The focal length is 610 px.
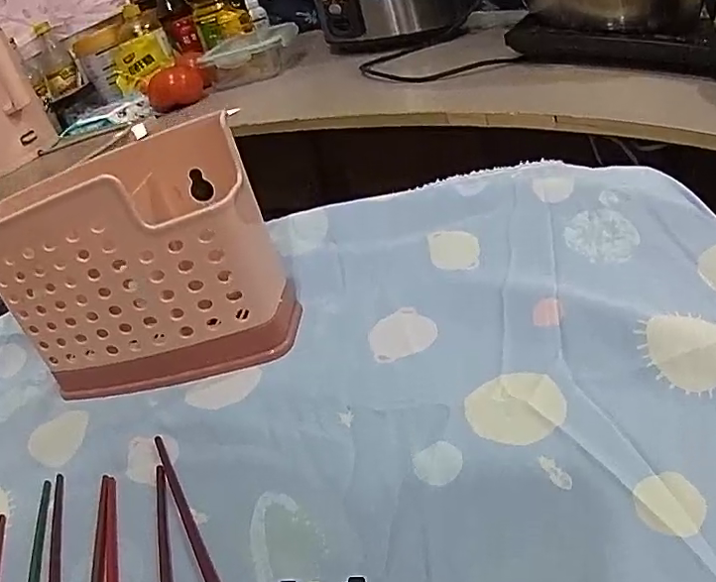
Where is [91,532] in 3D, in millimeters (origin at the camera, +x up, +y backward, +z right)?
(-126, -295, -147)

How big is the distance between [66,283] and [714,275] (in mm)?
399

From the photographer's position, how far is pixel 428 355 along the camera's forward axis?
34.8 cm

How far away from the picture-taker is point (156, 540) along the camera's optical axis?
0.917ft

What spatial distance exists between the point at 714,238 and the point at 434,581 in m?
0.289

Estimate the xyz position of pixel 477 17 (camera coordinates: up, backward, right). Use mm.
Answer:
(559, -1132, 236)

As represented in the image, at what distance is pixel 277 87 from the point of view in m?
0.908

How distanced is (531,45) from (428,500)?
2.177 feet

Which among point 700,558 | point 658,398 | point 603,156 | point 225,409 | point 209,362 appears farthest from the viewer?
point 603,156

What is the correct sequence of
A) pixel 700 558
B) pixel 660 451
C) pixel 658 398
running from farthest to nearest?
pixel 658 398, pixel 660 451, pixel 700 558

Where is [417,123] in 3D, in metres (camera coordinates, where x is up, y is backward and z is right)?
(0.189, -0.668, 0.066)

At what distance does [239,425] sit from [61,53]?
1.080 m

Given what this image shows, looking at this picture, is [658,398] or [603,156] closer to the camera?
[658,398]

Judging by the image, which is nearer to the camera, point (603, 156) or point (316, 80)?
point (603, 156)

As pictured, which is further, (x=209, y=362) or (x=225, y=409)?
(x=209, y=362)

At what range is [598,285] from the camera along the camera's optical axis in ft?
1.166

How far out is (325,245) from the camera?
456 mm

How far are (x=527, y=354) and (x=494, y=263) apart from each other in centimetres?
8.8

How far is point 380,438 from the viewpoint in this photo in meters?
0.301

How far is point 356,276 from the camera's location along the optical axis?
42.7 centimetres

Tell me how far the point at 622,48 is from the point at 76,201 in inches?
25.75

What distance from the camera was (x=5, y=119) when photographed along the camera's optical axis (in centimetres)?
86.2

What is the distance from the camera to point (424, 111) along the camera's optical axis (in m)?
0.654
